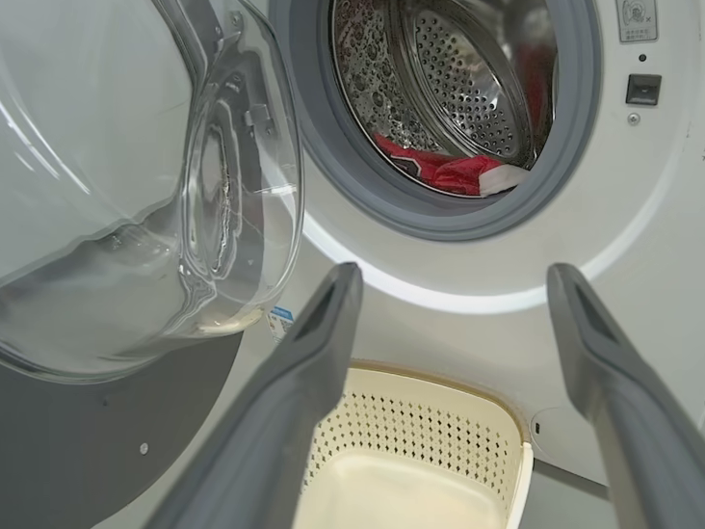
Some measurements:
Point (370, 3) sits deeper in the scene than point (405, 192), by 182 mm.
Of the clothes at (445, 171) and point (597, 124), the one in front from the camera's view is point (597, 124).
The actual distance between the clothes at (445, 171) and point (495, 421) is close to 284 mm.
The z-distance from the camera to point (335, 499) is 579 mm.
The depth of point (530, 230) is 408 mm.
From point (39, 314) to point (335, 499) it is 429 mm.
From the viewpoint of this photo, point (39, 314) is 263 mm away.
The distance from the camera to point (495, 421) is 496 mm.
